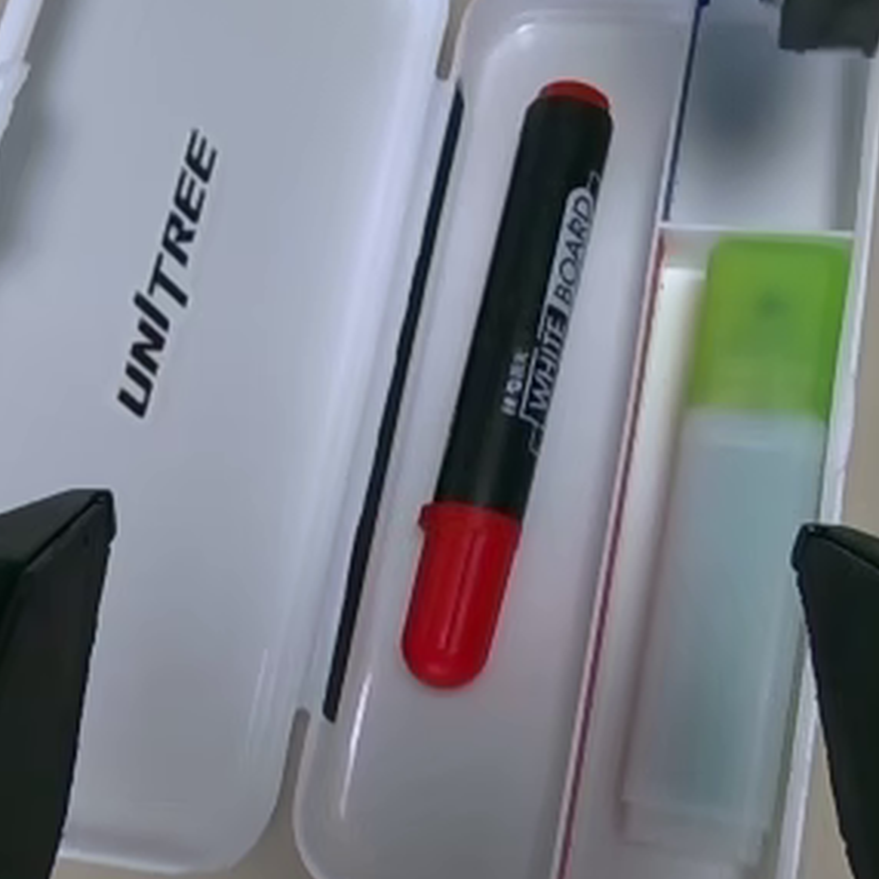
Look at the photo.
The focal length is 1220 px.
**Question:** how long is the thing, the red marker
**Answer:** approx. 12.7cm

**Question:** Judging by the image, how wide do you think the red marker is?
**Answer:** approx. 1.8cm

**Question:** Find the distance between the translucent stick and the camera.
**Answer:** approx. 21.6cm

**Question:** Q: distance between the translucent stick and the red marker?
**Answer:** approx. 6.0cm

